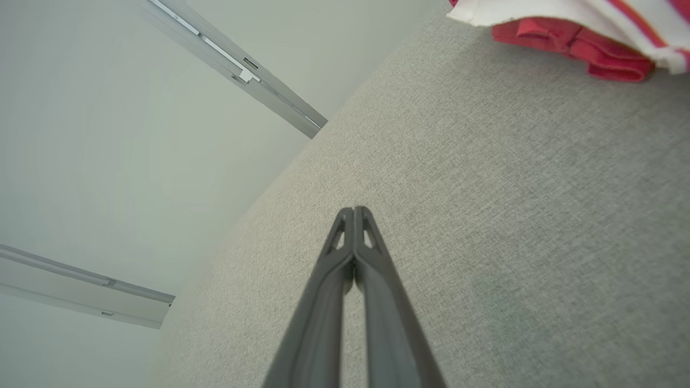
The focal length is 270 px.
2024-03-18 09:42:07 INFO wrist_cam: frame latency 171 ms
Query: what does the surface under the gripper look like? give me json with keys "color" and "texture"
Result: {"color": "grey", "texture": "speckled, fabric-like"}
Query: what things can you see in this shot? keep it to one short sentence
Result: there's some red and white folded fabric, a grey gripper, a grey textured surface and pale panels with metal rails.
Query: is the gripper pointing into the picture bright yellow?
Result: no, the gripper is grey, not yellow.
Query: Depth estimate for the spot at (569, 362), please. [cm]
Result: approximately 10.2 cm
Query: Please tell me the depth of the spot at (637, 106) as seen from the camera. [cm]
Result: approximately 12.2 cm
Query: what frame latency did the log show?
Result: the log shows a frame latency of 171 ms.
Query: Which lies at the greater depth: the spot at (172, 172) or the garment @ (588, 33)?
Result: the spot at (172, 172)
